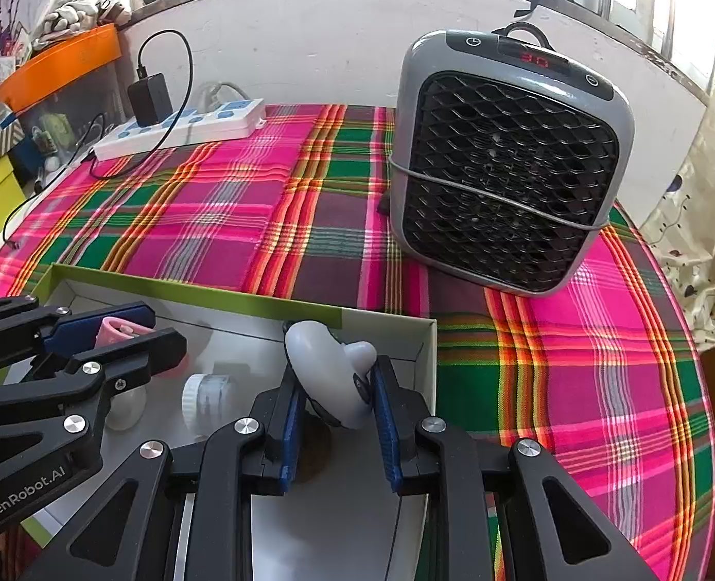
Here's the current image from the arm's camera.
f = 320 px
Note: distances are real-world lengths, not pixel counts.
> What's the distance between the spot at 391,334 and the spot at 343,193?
14.1 centimeters
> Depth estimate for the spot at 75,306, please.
15.7 centimeters
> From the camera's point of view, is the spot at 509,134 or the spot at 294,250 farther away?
the spot at 294,250
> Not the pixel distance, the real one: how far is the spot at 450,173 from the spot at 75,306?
24.9 centimeters
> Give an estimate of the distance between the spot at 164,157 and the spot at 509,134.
34.8 centimeters
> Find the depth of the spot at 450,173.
13.2 centimeters
